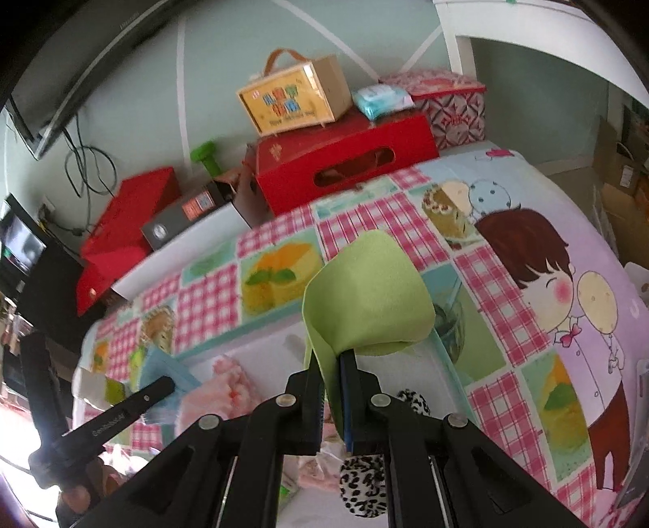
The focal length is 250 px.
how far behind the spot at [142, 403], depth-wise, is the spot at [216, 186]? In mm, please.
Approximately 225 millimetres.
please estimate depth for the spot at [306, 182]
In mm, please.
Approximately 409 millimetres.
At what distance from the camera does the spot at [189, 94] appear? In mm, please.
Approximately 412 millimetres.
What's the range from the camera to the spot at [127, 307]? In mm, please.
Approximately 411 millimetres.
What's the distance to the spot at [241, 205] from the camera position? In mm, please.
Approximately 406 millimetres.
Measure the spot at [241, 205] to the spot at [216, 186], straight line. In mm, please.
Approximately 57 millimetres.
